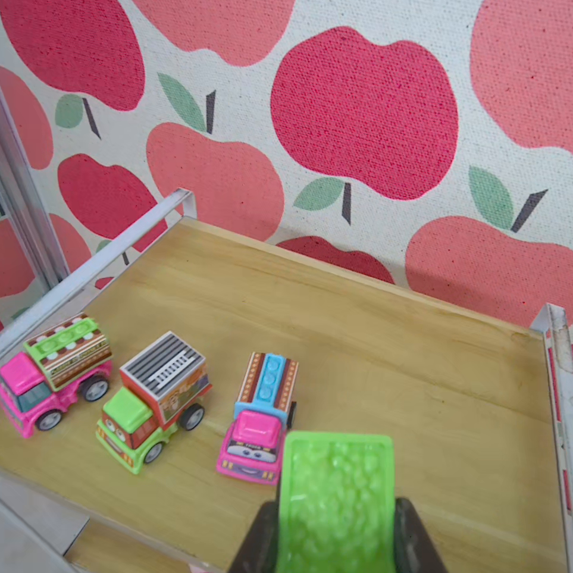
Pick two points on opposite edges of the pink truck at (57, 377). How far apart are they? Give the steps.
Physical span ≈ 3.5 cm
Edge pixels: (32, 338), (73, 403)
Apparent span = √((73 - 32)² + (403 - 338)²) = 77 px
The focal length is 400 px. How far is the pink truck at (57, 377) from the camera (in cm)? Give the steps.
Distance from the camera = focal length × physical span / apparent span = 400 × 3.5 / 77 = 18.2 cm
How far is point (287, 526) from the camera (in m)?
0.084
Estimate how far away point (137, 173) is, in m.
0.525
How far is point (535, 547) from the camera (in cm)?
18.9
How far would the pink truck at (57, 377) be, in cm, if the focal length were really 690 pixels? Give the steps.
Distance from the camera = focal length × physical span / apparent span = 690 × 3.5 / 77 = 31.4 cm
